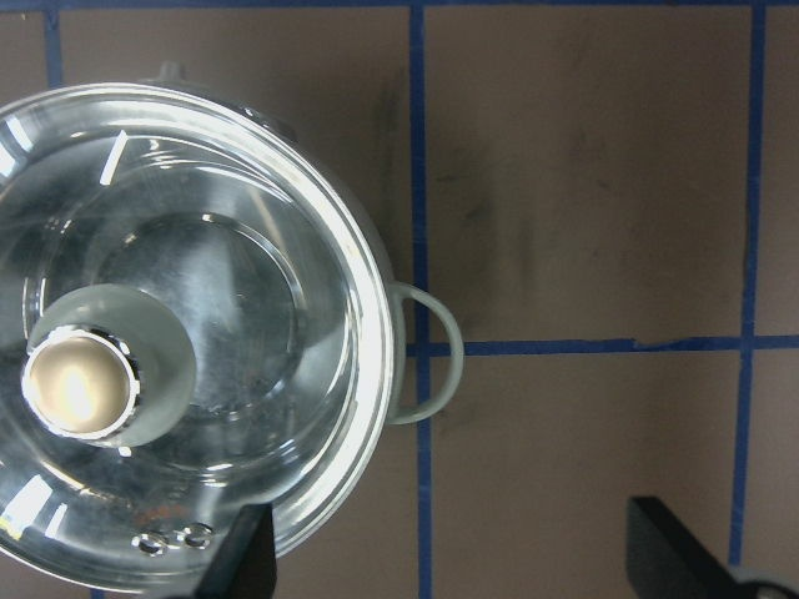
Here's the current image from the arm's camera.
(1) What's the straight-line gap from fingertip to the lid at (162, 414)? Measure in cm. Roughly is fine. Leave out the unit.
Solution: 15
